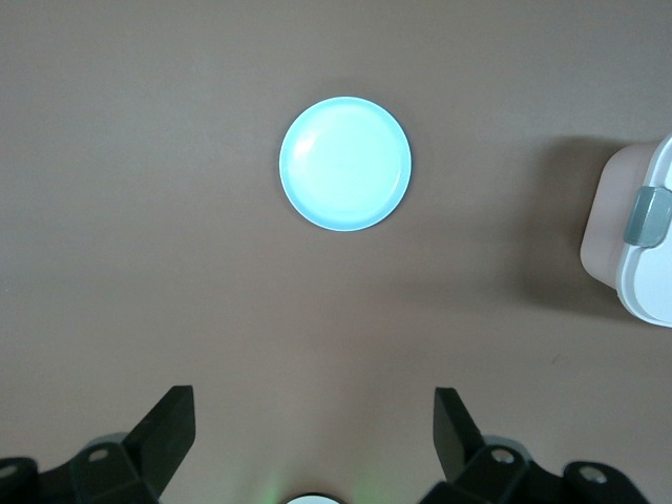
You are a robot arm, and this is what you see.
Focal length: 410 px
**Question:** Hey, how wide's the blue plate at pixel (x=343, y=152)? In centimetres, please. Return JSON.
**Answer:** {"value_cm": 18.5}

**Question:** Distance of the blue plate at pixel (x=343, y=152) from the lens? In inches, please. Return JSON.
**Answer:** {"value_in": 22.8}

